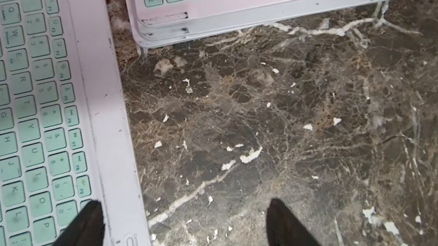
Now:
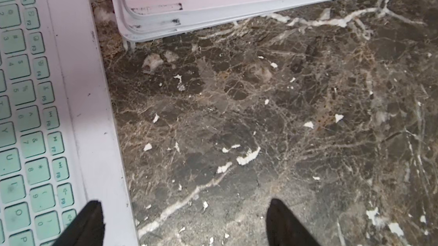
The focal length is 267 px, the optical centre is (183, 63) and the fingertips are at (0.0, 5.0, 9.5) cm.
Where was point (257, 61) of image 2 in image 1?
[259, 67]
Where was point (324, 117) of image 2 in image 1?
[323, 120]
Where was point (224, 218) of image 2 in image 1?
[228, 212]
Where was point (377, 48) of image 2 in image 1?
[374, 56]
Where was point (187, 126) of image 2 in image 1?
[194, 125]
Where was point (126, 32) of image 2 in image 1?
[139, 39]
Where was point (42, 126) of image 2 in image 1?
[63, 123]
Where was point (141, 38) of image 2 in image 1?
[153, 45]
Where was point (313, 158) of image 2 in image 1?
[312, 158]
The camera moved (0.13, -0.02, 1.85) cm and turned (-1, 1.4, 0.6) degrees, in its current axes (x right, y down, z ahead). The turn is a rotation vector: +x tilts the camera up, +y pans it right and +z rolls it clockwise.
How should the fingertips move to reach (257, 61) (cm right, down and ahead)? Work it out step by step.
In image 1: (259, 67)
Lens distortion: small
With the camera's turn undone = (259, 67) rotated by (1, -1.4, -0.6) degrees = (252, 62)
Parallax in x = 252 − 257 = -5 px, too small to triangulate
Estimated depth ≈ 21.9 cm
Right of the camera = (x − centre x) × depth ÷ focal length = (257 − 183) × 21.9 ÷ 267 = 6.1 cm
Down from the camera = (y − centre y) × depth ÷ focal length = (61 − 63) × 21.9 ÷ 267 = -0.2 cm
Offset = (right, down, depth) − fingertips = (6.1, -0.2, 21.9) − (0.0, 5.0, 9.5) = (6.1, -5.2, 12.4) cm
Would closing now pinch that exact spot? no
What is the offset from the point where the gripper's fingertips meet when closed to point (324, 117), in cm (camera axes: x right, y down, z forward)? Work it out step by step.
In image 1: (323, 120)
Lens distortion: small
With the camera's turn undone = (323, 120) rotated by (1, -1.4, -0.6) degrees = (315, 113)
Parallax in x = 315 − 324 = -9 px, too small to triangulate
Estimated depth ≈ 22.3 cm
Right of the camera ≈ 11.8 cm
Down from the camera ≈ 4.2 cm
Offset = (right, down, depth) − fingertips = (11.8, 4.2, 22.3) − (0.0, 5.0, 9.5) = (11.8, -0.8, 12.8) cm
Would closing now pinch that exact spot? no
